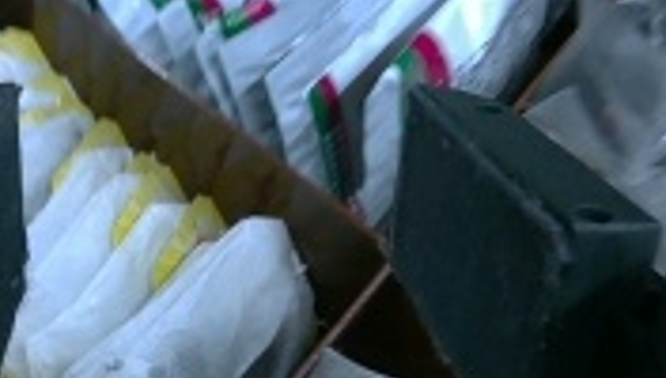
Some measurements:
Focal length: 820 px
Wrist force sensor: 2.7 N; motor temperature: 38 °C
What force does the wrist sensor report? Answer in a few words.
2.7 N
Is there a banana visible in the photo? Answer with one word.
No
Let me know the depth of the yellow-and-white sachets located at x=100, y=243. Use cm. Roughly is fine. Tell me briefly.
Around 17 cm.
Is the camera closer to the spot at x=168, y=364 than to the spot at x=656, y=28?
yes
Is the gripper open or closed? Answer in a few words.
It is open
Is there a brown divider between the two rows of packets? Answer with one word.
Yes
